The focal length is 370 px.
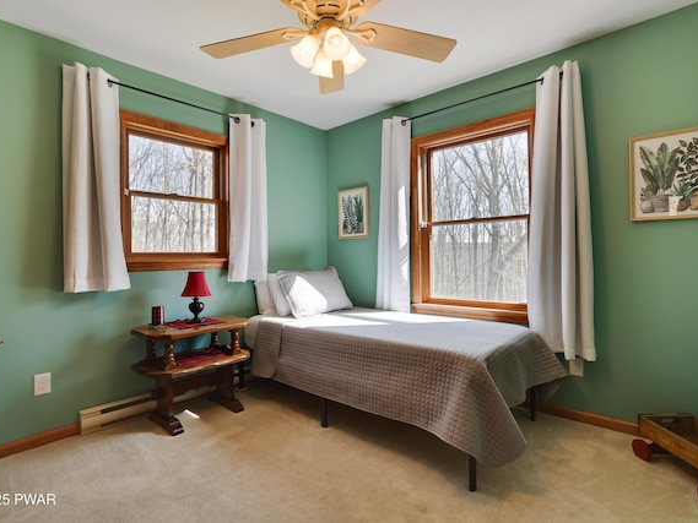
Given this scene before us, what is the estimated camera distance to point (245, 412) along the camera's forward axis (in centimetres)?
267

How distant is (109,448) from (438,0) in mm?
3106

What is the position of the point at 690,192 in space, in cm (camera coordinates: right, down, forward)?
(188, -38, 197)

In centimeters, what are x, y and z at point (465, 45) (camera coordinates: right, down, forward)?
(76, -140, 236)

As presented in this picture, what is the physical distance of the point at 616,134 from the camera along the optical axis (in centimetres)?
221

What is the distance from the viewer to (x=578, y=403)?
2.39 meters

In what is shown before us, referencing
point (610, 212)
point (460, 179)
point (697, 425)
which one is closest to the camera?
point (697, 425)

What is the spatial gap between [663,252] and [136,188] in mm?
3451

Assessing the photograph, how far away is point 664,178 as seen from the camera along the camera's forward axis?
6.72 feet

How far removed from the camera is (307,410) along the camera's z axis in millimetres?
2698

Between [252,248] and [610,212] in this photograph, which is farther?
[252,248]

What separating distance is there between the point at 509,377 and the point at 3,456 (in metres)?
2.83

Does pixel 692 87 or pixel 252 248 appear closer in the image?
pixel 692 87

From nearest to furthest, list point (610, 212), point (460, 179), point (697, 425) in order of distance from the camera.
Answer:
point (697, 425)
point (610, 212)
point (460, 179)

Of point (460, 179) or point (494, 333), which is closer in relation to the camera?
point (494, 333)

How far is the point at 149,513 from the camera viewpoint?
1596 millimetres

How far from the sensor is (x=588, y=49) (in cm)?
230

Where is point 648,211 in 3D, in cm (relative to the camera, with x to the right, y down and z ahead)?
(175, -29, 210)

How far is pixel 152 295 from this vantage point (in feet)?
8.90

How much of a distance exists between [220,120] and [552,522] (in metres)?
3.36

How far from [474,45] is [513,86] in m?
0.46

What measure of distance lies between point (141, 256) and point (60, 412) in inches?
42.5

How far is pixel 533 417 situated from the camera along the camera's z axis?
7.88 feet
